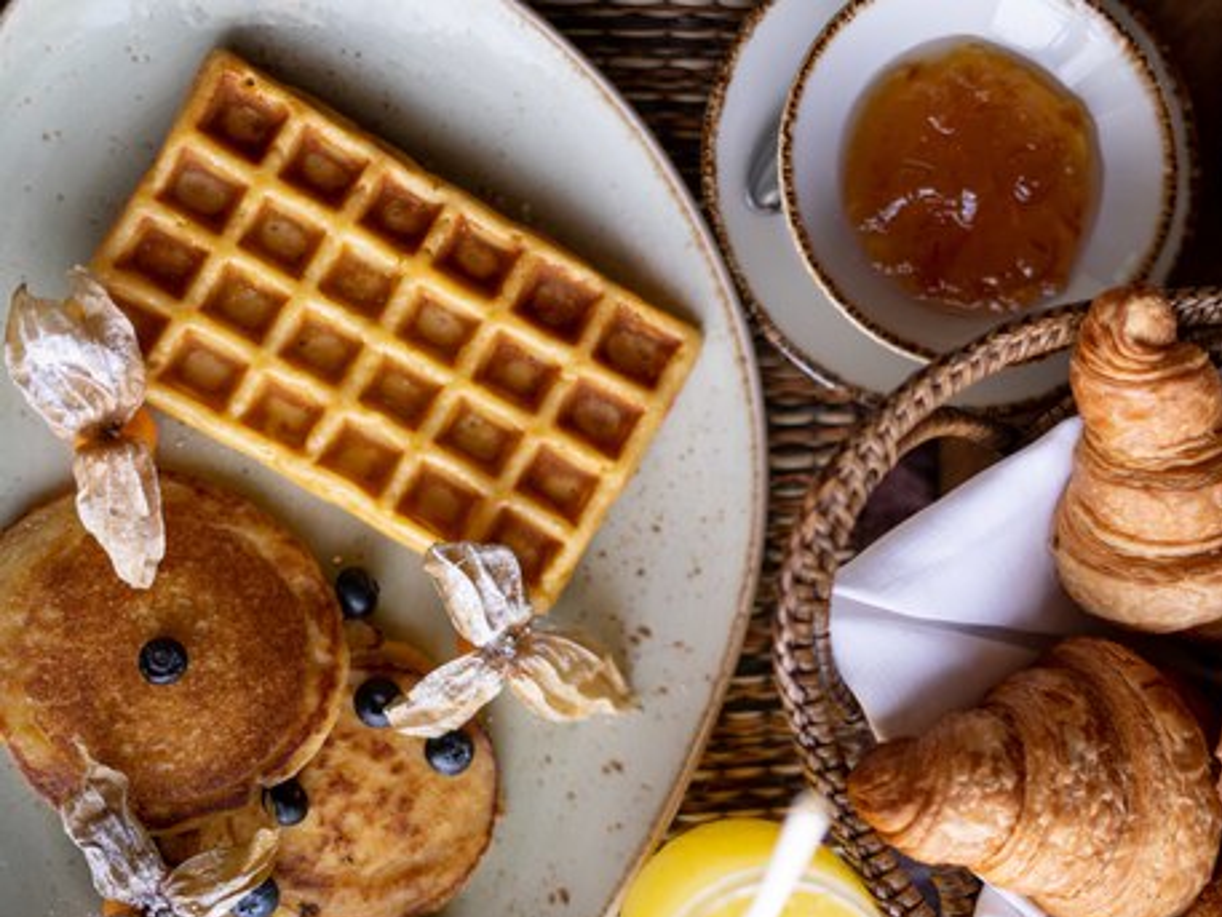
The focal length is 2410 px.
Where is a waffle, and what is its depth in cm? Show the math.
Pixel: (383, 330)
Edge pixels: (143, 185), (624, 479)
Apparent size = sqrt((624 - 143)^2 + (479 - 185)^2) = 564 px
Physical size: about 16.4 cm
Depth = focal length * physical size / apparent size = 2410 * 16.4 / 564 = 70.1 cm
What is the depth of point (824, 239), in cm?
70.1
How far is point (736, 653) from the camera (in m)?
0.723
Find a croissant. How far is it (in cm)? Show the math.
Pixel: (1060, 790)
Edge pixels: (851, 773), (1217, 806)
Apparent size = sqrt((1217 - 851)^2 + (806 - 773)^2) = 367 px
Physical size: about 9.1 cm
Depth = focal length * physical size / apparent size = 2410 * 9.1 / 367 = 59.8 cm
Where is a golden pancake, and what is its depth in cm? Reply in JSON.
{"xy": [364, 835], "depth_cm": 71.2}
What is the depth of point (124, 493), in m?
0.666
